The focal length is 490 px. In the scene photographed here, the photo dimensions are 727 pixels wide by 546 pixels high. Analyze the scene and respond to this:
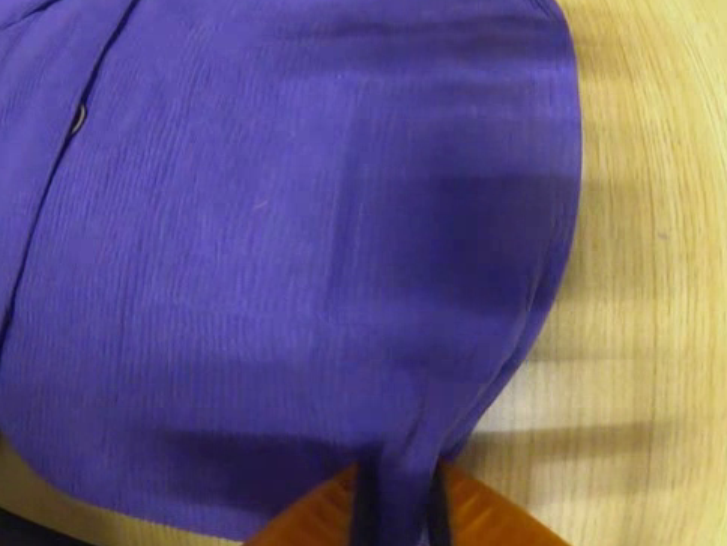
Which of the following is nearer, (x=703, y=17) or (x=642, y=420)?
(x=642, y=420)

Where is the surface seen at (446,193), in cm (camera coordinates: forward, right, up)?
(14.3, 2.5, 2.8)

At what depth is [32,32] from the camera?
0.187 meters

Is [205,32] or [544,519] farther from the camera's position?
[205,32]

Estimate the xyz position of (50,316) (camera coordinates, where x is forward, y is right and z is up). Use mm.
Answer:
(153, -117, -17)

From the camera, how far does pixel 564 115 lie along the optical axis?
0.472 ft

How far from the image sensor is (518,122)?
145 mm

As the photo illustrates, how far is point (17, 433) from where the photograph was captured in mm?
147

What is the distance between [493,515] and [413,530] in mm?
32

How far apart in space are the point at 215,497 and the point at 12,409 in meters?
0.096

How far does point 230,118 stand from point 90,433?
0.136m

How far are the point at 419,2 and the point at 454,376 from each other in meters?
0.155

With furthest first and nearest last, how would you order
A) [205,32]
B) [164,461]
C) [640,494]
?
[205,32] > [164,461] > [640,494]

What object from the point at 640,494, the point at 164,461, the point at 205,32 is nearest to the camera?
the point at 640,494

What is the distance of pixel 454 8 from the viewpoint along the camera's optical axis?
0.517 ft

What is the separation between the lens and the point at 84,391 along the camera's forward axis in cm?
14.6

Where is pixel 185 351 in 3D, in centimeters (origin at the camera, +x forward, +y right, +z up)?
(14.4, -5.7, -2.8)

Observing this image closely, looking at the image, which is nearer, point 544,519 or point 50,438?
point 544,519

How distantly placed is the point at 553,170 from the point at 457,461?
0.105 metres

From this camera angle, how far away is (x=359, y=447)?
0.437 feet

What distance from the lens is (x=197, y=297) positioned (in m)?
0.147

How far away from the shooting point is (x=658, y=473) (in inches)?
4.67

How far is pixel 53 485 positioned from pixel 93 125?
164 millimetres
